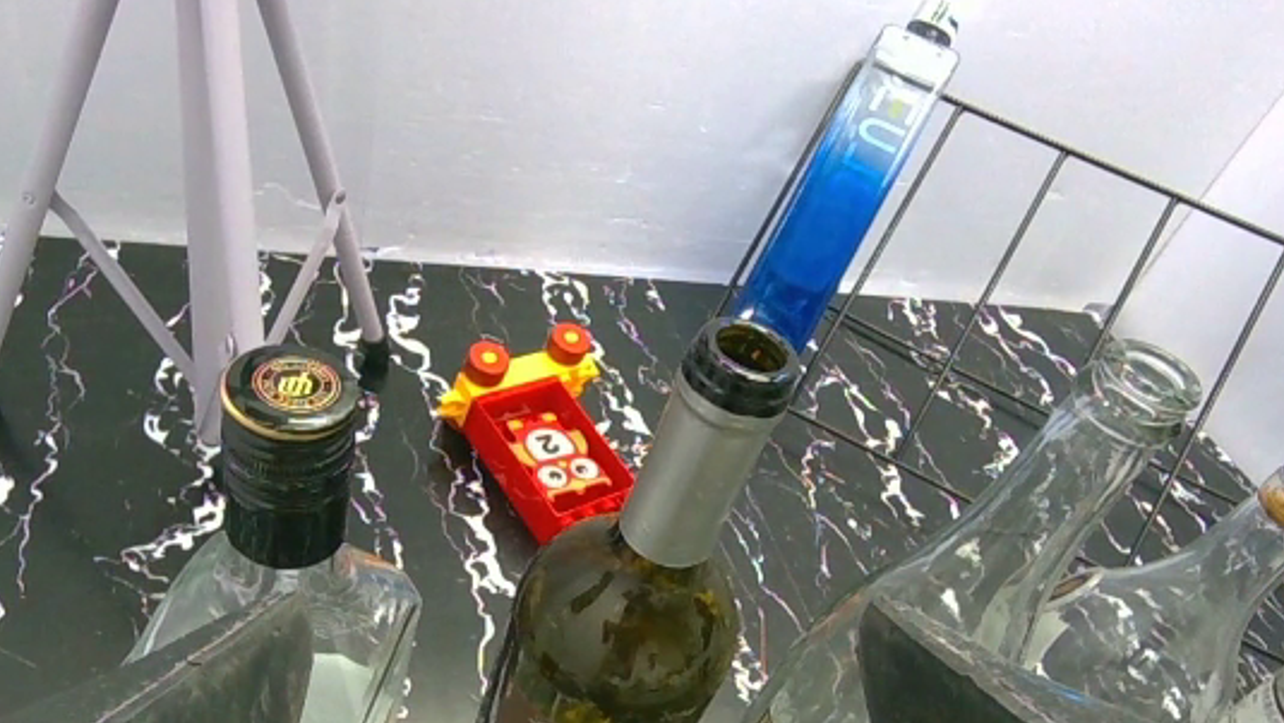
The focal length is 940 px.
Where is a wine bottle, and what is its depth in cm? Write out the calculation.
Pixel: (622, 623)
Edges: (520, 590), (731, 655)
Size in pixels = √((731 − 520)² + (655 − 590)²) = 221 px
Actual size ≈ 6.9 cm
Distance = focal length × actual size ÷ size in pixels = 940 × 6.9 ÷ 221 = 29.3 cm
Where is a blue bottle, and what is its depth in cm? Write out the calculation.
Pixel: (841, 190)
Edges: (818, 147), (892, 187)
Size in pixels = √((892 − 818)² + (187 − 147)²) = 84 px
Actual size ≈ 6.1 cm
Distance = focal length × actual size ÷ size in pixels = 940 × 6.1 ÷ 84 = 68.3 cm
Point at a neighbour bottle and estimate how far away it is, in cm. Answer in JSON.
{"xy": [291, 399], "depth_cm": 20.5}
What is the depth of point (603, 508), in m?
0.564
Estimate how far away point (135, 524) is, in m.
0.501
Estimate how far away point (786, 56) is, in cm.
71.1
